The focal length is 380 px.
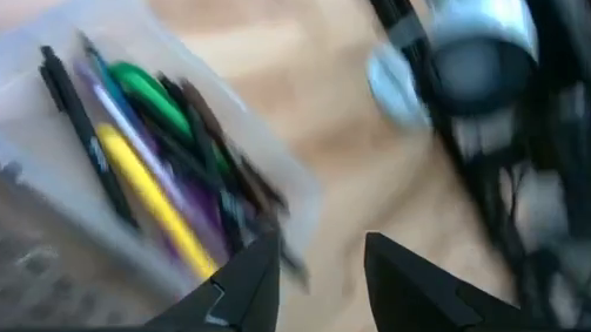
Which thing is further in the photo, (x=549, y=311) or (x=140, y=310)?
(x=549, y=311)

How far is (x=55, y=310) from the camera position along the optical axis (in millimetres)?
194

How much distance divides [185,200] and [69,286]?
0.270 feet

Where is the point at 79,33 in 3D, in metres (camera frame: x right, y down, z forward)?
(-0.143, -0.088, 0.251)

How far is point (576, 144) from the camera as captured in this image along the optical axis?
45.1cm

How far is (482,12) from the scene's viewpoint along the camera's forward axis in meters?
0.38

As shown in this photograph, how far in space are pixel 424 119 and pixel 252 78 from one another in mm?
268

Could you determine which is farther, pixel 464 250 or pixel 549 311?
pixel 549 311

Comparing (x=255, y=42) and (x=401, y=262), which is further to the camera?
(x=255, y=42)

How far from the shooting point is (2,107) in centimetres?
21.1

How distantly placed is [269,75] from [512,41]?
230 mm

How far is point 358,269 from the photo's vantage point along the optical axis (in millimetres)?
359

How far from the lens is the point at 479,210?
1.836 ft

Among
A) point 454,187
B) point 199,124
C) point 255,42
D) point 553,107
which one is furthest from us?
point 454,187

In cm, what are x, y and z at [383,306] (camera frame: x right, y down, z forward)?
(2.1, 3.3, 8.9)

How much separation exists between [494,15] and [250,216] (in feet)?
0.99

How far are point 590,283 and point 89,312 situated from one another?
645mm

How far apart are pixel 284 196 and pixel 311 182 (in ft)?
0.13

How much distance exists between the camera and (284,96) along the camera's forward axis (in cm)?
36.7

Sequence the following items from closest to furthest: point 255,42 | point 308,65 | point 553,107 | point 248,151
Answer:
point 248,151 → point 255,42 → point 308,65 → point 553,107

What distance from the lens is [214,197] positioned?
0.873 ft

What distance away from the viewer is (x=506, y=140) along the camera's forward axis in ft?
1.64

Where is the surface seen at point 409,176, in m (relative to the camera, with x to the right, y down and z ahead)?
(0.139, 0.013, 0.466)
